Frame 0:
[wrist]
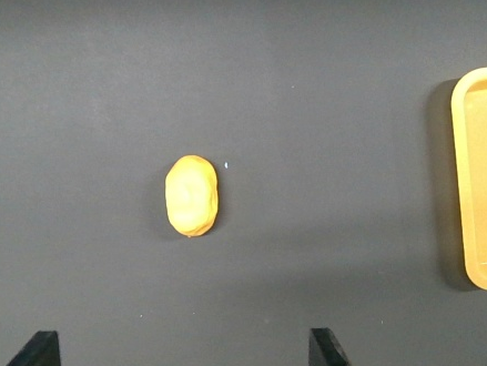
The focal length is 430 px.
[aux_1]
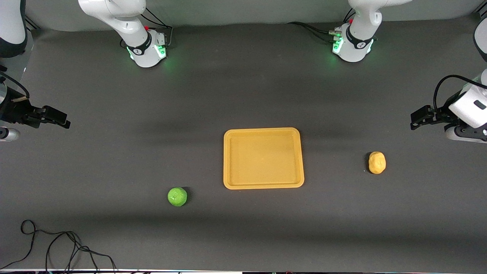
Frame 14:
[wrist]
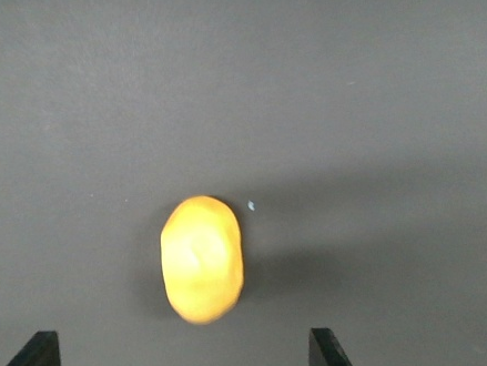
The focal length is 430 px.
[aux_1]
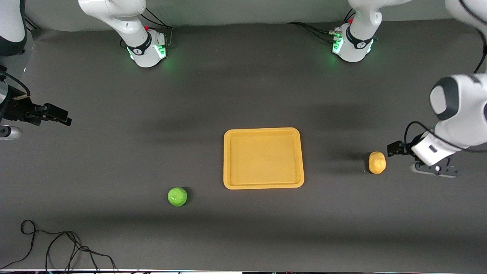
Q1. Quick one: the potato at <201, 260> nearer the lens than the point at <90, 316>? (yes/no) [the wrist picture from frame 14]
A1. yes

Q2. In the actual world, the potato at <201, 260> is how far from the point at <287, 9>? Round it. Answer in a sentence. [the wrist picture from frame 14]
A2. The real-world distance between the potato at <201, 260> and the point at <287, 9> is approximately 0.20 m.

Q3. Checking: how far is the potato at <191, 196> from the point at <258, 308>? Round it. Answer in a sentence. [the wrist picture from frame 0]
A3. The point at <258, 308> lies at a distance from the potato at <191, 196> of about 0.18 m.

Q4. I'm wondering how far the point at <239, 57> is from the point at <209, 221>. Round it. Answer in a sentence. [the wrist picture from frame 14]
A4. The 3D distance between the point at <209, 221> and the point at <239, 57> comes to 0.13 m.

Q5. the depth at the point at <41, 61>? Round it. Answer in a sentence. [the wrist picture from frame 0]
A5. As far as I can tell, the point at <41, 61> is 0.50 m from the camera.

